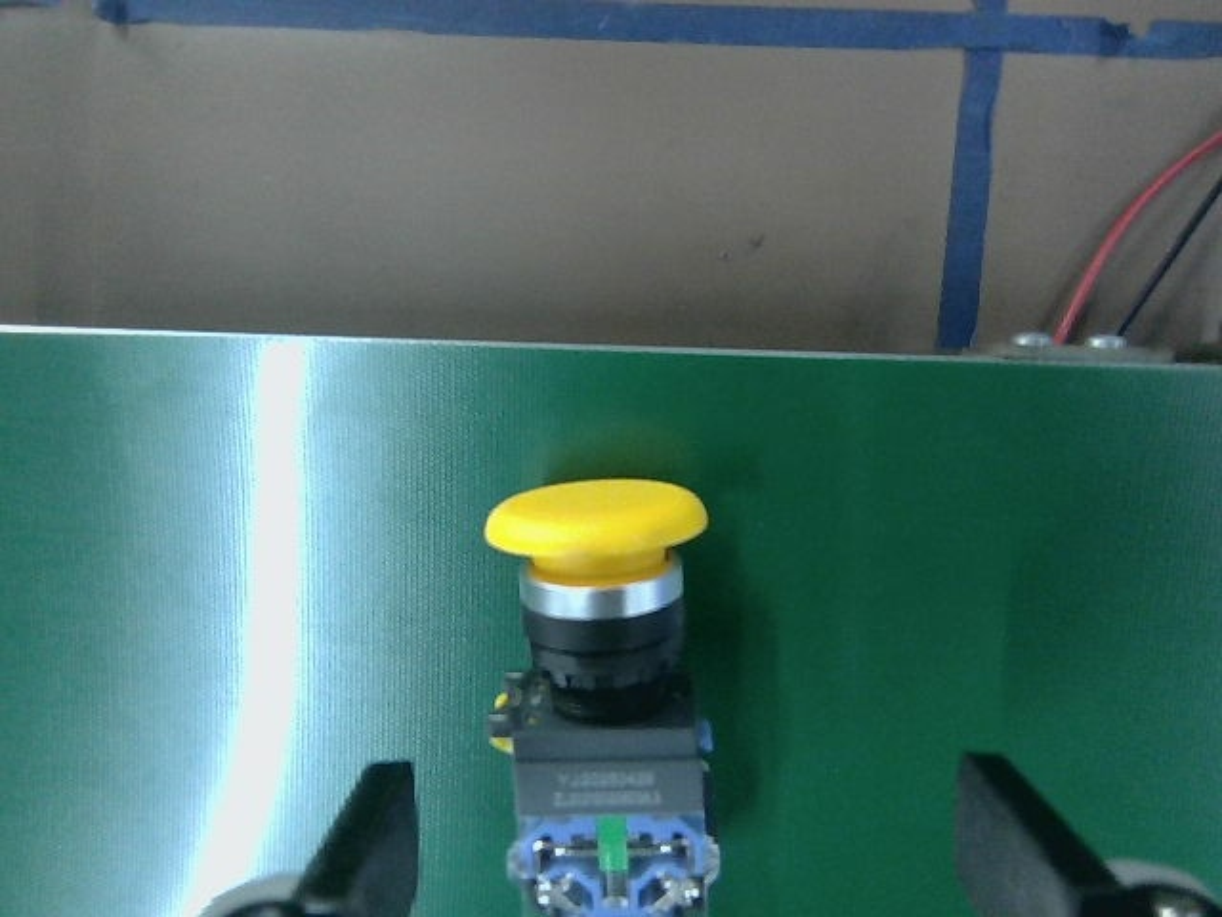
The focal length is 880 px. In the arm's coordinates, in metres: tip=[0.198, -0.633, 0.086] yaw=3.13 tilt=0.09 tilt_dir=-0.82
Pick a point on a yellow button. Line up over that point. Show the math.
Yellow button: at (587, 533)
Going straight down, the gripper lands at: (682, 784)
Offset right in the picture ≈ -0.016 m
Offset up in the picture ≈ 0.047 m
Picture right, in the arm's axes = (cos(yaw), sin(yaw)) = (cos(3.13), sin(3.13)) = (-1.000, 0.012)
Picture up, in the arm's axes = (-sin(yaw), cos(yaw)) = (-0.012, -1.000)
Move = offset right · picture right + offset up · picture up = -0.016 · (-1.000, 0.012) + 0.047 · (-0.012, -1.000) = (0.015, -0.047) m
New position = tip + move = (0.198, -0.633) + (0.015, -0.047) = (0.213, -0.680) m
Distance to move = √(0.015² + (-0.047)²) = 0.049 m
Lined up already (within 0.02 m)? 0.049 ≥ 0.02, so no
